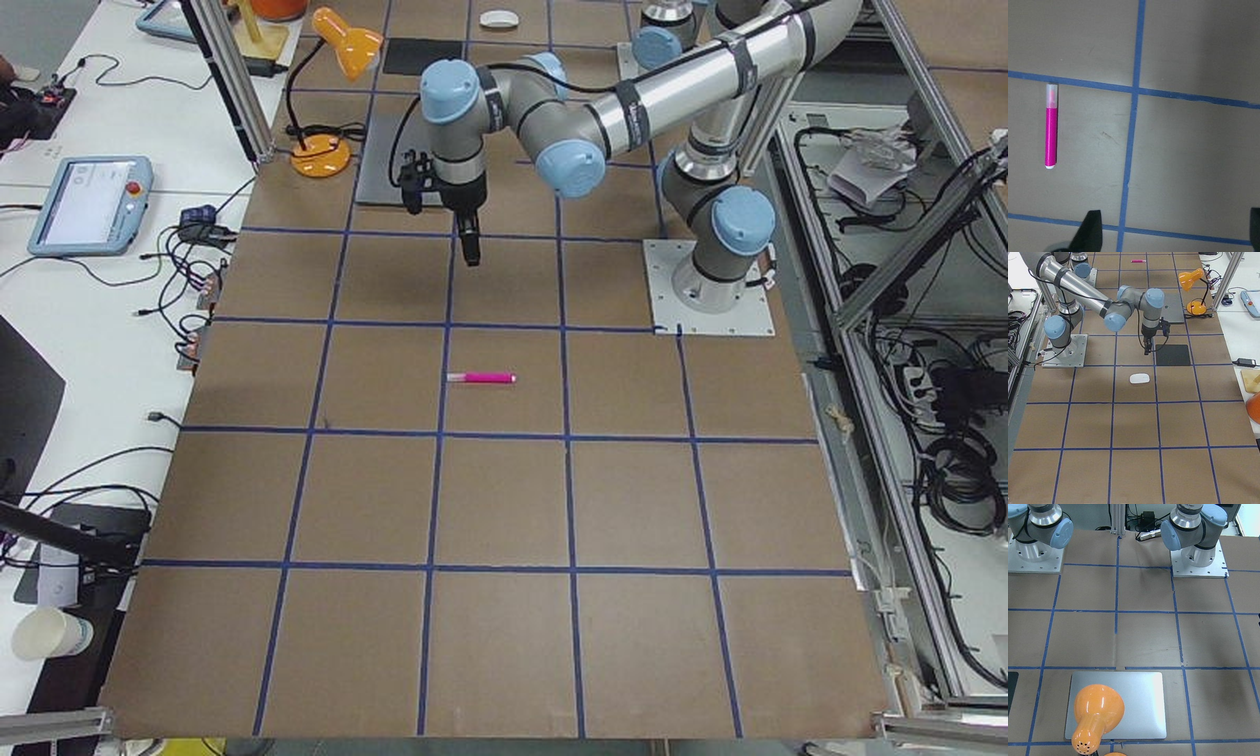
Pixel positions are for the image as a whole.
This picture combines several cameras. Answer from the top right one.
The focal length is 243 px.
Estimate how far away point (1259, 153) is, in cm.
40.0
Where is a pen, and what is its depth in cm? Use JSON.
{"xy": [1050, 131], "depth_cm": 38.2}
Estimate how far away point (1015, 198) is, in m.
0.414
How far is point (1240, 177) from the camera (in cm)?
40.8
